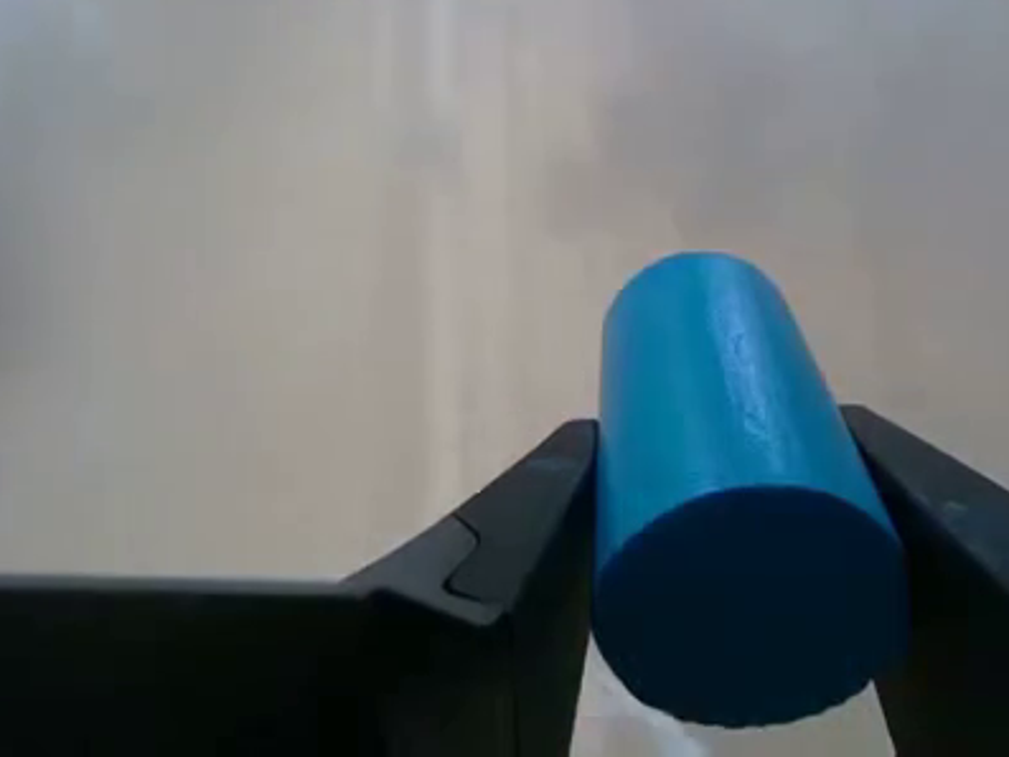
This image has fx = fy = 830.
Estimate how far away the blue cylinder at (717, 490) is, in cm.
7.8
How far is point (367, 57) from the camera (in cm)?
28.5
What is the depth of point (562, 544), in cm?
7.1
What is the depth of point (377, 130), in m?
0.28
